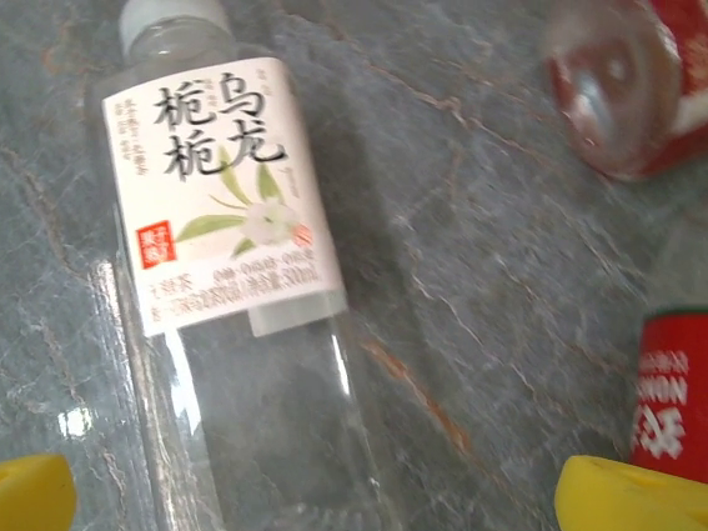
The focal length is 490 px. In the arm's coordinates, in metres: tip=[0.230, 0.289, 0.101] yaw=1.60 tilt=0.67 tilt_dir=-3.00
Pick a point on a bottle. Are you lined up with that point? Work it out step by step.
Bottle: at (217, 315)
Where the gripper would land if it went straight down: (334, 443)
Gap right in the image ≈ -0.030 m
Gap up in the image ≈ 0.038 m
Image right, in the arm's axes = (cos(yaw), sin(yaw)) = (cos(1.60), sin(1.60)) = (-0.029, 1.000)
Image up, in the arm's axes = (-sin(yaw), cos(yaw)) = (-1.000, -0.029)
Move = gap right × image right + gap up × image up = -0.030 × (-0.029, 1.000) + 0.038 × (-1.000, -0.029) = (-0.037, -0.031) m
Goal = tip + move = (0.230, 0.289) + (-0.037, -0.031) = (0.193, 0.258) m
Distance to move = √((-0.037)² + (-0.031)²) = 0.048 m
Lined up (within 0.02 m)? 0.048 ≥ 0.02, so no
